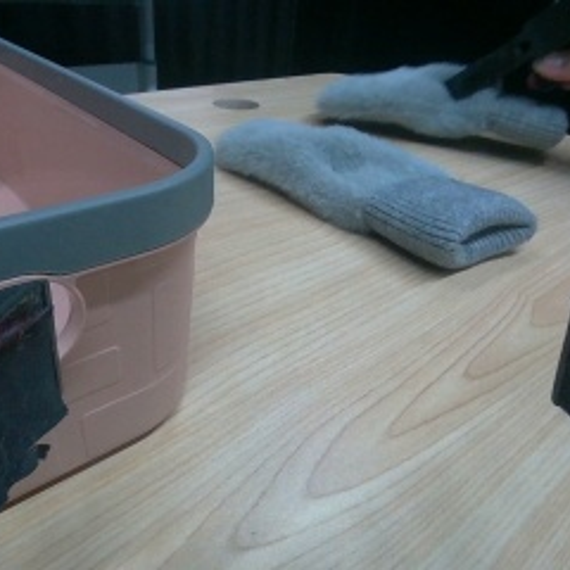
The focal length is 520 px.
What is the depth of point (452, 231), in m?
0.26
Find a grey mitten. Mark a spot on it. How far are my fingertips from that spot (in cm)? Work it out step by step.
Where the fingertips would meet: pixel (303, 319), depth ~ 11.4 cm
Grey mitten: pixel (376, 191), depth ~ 30.5 cm
Ahead = object depth - fingertip depth = 30.5 - 11.4 = 19.1 cm
Right of the fingertips ~ 6.0 cm
Down from the fingertips ~ -6.3 cm
Straight-line distance = sqrt(ahead**2 + right**2 + down**2) = sqrt(19.1**2 + 6.0**2 + (-6.3)**2) = 21.0 cm
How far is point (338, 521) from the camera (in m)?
0.15
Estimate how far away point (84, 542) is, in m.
0.14
